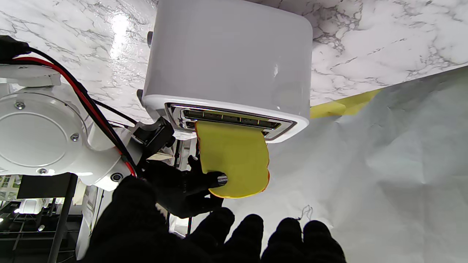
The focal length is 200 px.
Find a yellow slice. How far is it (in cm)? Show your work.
Position in the image: (233, 144)
Opposite edges: (229, 124), (240, 197)
Apparent size = sqrt((240 - 229)^2 + (197 - 124)^2) = 74 px
Actual size: about 11.0 cm
Distance = focal length * actual size / apparent size = 200 * 11.0 / 74 = 29.7 cm
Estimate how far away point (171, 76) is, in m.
0.225
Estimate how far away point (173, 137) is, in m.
0.279
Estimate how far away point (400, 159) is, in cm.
64.3
